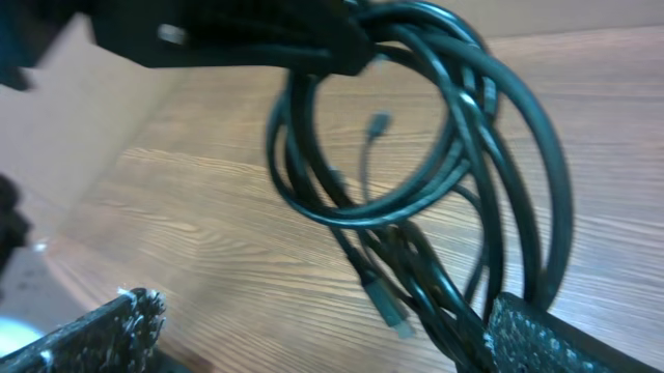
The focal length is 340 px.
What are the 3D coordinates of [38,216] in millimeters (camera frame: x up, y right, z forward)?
(-77, -719, 826)

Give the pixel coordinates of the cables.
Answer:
[519,145]

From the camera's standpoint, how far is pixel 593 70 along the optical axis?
0.536m

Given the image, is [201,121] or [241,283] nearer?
[241,283]

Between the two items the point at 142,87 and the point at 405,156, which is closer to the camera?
the point at 405,156

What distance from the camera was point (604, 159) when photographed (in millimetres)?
450

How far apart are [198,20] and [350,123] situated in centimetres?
57.8

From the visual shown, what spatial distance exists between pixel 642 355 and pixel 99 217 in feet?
3.276

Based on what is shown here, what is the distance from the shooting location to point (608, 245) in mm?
390

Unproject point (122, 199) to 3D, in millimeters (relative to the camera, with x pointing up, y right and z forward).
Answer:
(-36, -503, 818)

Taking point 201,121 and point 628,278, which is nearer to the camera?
point 628,278

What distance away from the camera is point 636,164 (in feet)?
1.415

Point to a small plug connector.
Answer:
(389,310)

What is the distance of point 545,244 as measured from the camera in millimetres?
413

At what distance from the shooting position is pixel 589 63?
1.796ft

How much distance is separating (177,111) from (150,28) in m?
0.970

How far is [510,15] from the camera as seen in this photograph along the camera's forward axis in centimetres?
61.8

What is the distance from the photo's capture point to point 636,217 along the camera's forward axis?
0.397 meters

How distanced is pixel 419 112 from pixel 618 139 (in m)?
0.292
